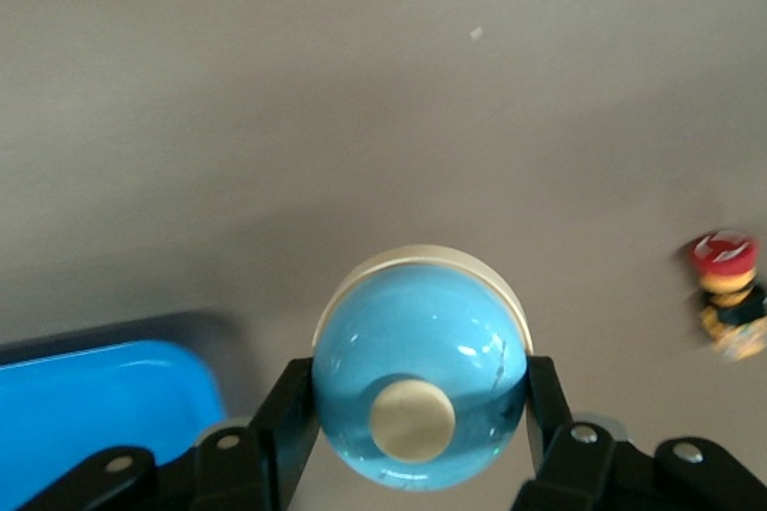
Confirm or deny: the light-blue dome bell is wider than 20 mm.
yes

Tell me how far into the scene the red-capped button sits, measured from the camera. Report lengths in millimeters.
345

At what distance from the camera does the light-blue dome bell appear? Report lengths in millimeters.
131

